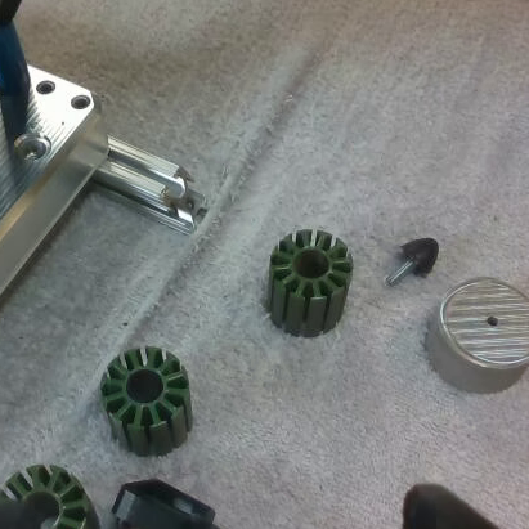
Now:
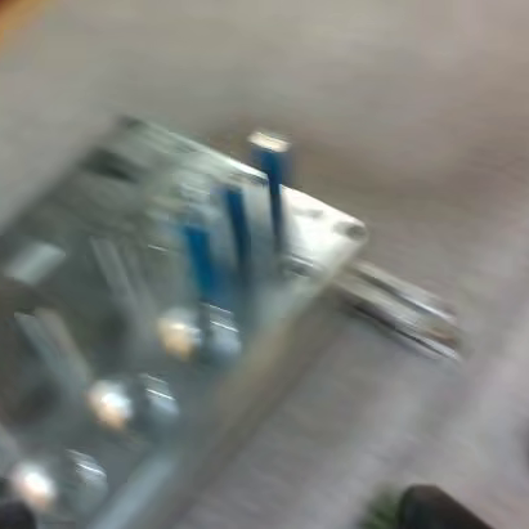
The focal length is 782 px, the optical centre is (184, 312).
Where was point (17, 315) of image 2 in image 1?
out of view
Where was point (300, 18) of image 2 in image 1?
out of view
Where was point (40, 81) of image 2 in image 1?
out of view
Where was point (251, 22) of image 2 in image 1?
out of view
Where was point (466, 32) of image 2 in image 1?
out of view
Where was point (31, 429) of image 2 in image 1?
out of view
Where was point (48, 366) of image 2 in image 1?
out of view
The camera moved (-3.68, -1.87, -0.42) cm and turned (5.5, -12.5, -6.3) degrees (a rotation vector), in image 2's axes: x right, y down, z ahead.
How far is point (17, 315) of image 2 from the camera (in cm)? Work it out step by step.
Same point in image 1: out of view, so can't triangulate
Depth by eye ≈ 40.4 cm
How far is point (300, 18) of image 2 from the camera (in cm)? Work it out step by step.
Same point in image 1: out of view, so can't triangulate
Depth by eye ≈ 58.7 cm
